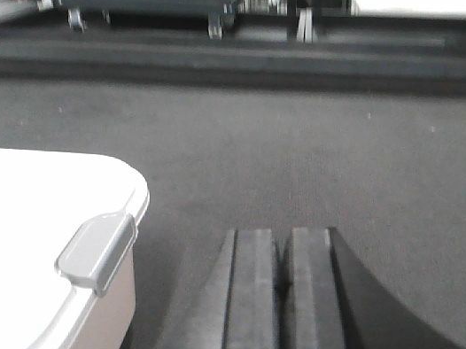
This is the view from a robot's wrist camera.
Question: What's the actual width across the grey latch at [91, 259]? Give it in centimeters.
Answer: I'd put it at 3.6 cm.

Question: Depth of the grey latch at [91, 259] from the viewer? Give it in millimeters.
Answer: 278 mm, roughly.

